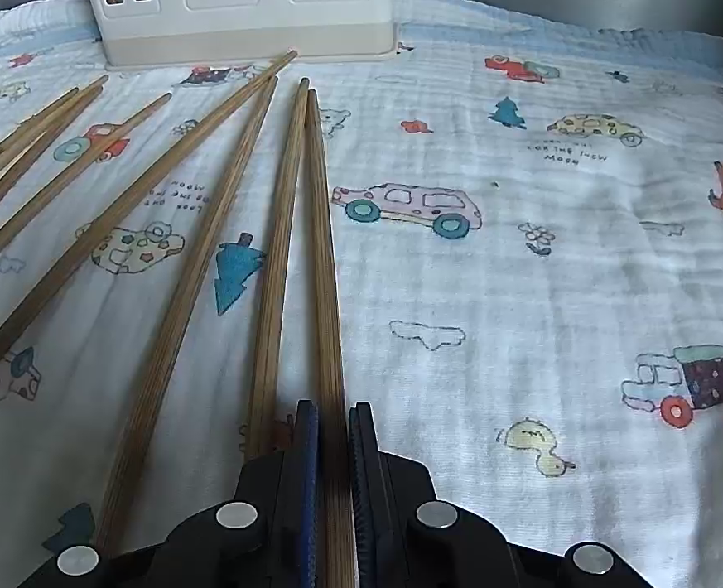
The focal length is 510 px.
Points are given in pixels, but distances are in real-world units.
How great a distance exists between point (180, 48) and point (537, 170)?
0.216 metres

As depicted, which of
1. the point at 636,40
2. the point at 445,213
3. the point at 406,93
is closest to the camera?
the point at 445,213

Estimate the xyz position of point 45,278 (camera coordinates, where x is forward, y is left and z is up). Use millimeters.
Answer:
(161, 115, 5)

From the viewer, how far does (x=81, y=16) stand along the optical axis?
0.343 meters

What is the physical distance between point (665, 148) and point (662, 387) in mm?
144

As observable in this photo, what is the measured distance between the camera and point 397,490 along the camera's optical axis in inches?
3.31

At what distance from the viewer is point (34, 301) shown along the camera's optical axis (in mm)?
154

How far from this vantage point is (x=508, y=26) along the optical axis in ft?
1.047

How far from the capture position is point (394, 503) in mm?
80

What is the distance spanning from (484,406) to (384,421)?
0.090 feet

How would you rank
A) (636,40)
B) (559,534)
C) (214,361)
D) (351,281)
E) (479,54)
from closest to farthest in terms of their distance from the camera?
(559,534) < (214,361) < (351,281) < (479,54) < (636,40)

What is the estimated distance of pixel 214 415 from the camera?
13.1cm

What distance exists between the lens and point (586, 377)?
0.453ft

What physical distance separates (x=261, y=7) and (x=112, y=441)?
235 millimetres

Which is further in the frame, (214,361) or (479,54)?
(479,54)

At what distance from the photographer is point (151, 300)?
155mm

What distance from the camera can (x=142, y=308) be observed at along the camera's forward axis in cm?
15.3

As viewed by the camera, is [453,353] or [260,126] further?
[260,126]

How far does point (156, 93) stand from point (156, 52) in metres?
0.042

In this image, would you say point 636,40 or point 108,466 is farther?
point 636,40

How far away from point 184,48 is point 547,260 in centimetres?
23.9

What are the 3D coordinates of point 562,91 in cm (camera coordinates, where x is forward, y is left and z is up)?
(25.2, -11.3, 11.1)

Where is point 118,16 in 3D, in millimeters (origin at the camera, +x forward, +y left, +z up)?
(255, 147, 172)
